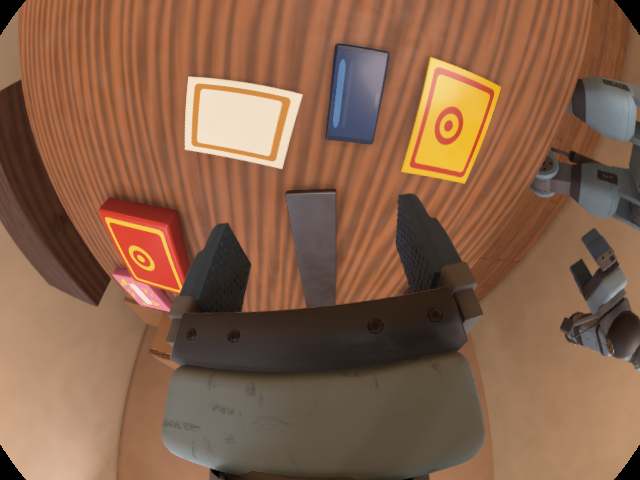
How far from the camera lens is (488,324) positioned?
202.2cm

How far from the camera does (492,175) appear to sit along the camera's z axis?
0.35 meters

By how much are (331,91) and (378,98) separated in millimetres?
66

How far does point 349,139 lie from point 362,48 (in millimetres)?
139

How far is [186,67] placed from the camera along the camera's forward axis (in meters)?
0.23

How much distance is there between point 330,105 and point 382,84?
0.08 meters

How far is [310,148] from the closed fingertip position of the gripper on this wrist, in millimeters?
251

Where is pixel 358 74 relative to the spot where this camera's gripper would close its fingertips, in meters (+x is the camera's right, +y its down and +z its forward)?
(0.054, -0.217, 0.116)

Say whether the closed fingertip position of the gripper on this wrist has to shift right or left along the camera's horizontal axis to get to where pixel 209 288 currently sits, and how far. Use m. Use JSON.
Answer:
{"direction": "left", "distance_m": 0.048}

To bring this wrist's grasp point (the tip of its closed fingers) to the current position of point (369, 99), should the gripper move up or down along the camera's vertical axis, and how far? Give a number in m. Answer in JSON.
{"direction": "up", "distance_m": 0.192}

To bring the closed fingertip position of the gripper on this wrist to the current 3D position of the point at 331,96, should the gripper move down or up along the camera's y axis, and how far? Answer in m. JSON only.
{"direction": "up", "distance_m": 0.194}

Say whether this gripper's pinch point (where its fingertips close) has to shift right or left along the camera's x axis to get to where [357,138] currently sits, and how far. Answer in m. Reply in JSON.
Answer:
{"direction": "right", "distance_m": 0.059}

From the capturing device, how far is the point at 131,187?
0.37 meters

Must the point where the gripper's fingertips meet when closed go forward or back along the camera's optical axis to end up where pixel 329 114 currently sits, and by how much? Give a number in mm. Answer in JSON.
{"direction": "forward", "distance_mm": 161}

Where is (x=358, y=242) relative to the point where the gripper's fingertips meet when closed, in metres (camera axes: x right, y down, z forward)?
(0.086, 0.009, 0.360)

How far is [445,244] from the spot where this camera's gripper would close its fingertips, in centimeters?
7.2

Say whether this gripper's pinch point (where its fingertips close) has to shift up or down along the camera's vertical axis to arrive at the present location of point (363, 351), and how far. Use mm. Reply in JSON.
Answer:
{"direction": "down", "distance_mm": 33}

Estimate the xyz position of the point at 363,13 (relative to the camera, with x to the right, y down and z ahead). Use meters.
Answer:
(0.056, -0.292, 0.188)

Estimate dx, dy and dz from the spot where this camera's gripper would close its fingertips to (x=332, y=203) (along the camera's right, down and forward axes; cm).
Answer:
(2.5, -6.1, 26.9)

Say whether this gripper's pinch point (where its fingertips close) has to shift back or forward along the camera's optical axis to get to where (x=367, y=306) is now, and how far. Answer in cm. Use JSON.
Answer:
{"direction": "back", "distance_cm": 6.7}
